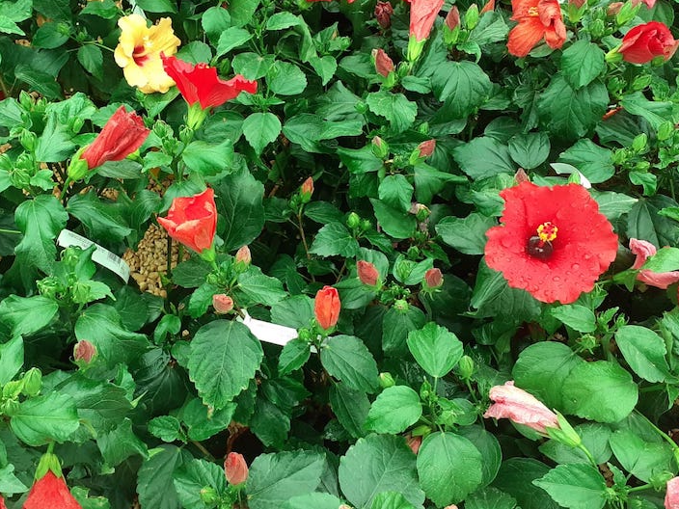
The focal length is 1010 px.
(1) Teleop here, how wide is the green leaf seen at 223,361 so I can set the jaws?
Solution: 6.3 cm.
(2) What's the actual width across the plant tag seen at 269,331?
Solution: 1.9 cm.
(3) Let's figure out how wide the red hibiscus flower seen at 551,241 is.
Solution: 11.5 cm.
(4) Can you tell whether the yellow hibiscus flower seen at 146,52 is broader than 18 cm? (Y/N)
Solution: N.
(5) Work out how far the yellow hibiscus flower seen at 146,52 is from the camera's viewpoint.
Solution: 115.9 cm.
